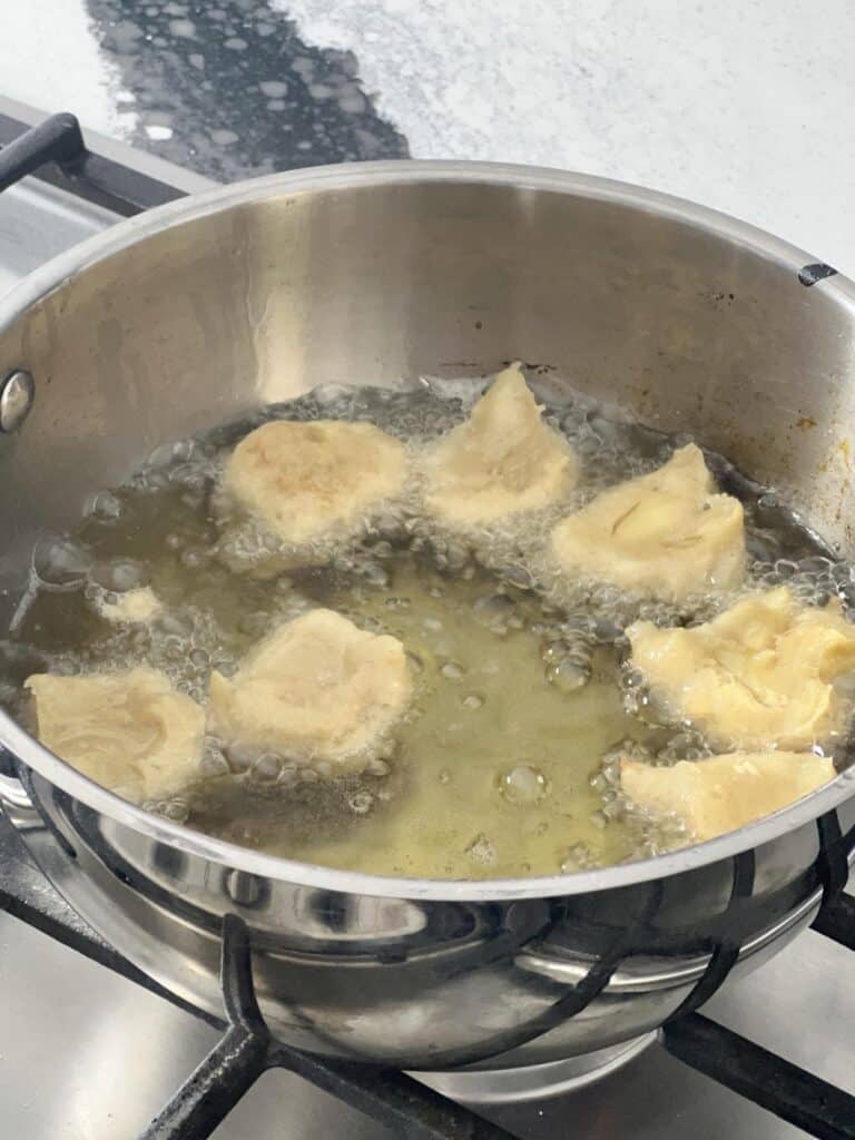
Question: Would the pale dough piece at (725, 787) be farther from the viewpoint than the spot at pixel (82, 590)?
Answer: nope

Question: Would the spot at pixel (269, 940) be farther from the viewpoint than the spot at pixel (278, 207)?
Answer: nope

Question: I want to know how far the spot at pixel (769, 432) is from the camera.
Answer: 73.2 centimeters

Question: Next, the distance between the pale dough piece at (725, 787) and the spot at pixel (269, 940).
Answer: 14.6 centimeters

